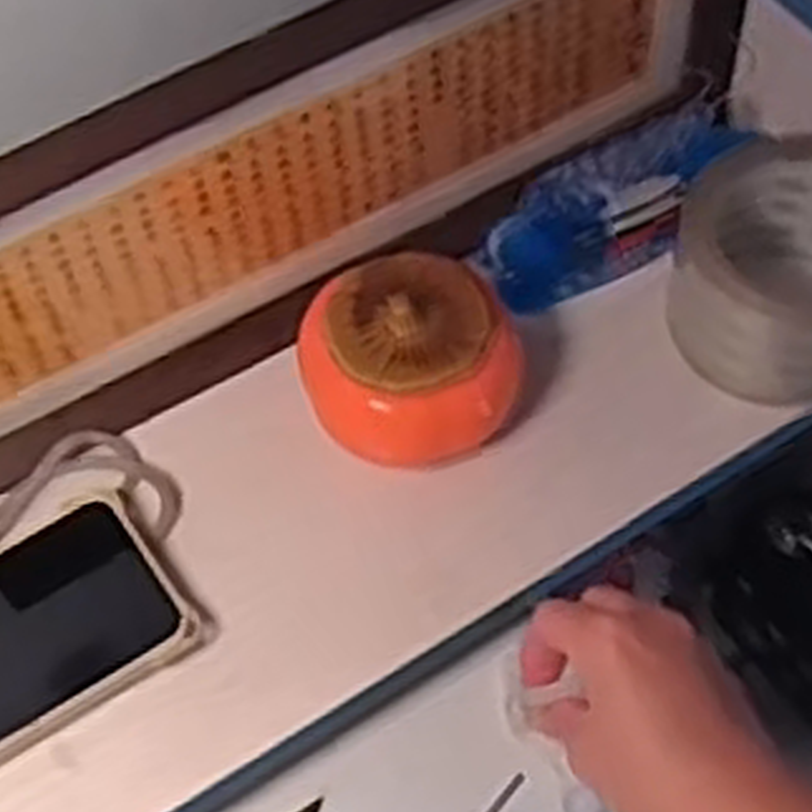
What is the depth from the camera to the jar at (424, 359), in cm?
62.4
